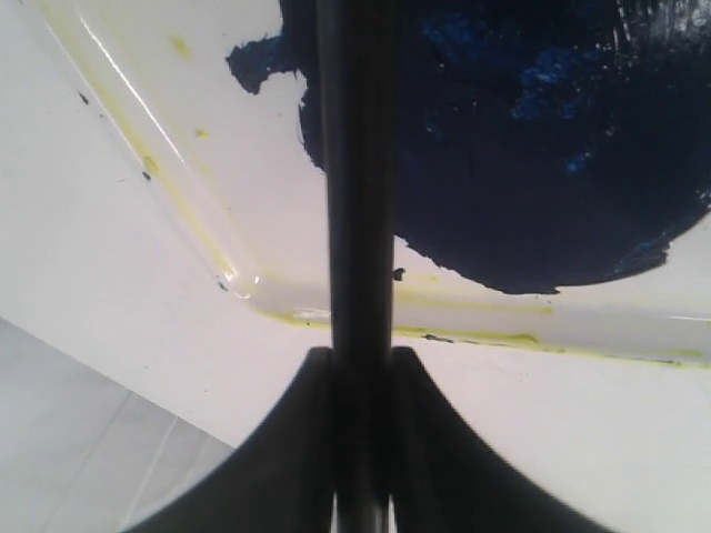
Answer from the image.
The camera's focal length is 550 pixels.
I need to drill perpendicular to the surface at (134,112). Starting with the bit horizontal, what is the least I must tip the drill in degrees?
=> 65 degrees
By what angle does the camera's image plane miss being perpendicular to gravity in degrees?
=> 55 degrees
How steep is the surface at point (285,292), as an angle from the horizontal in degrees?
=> 20 degrees
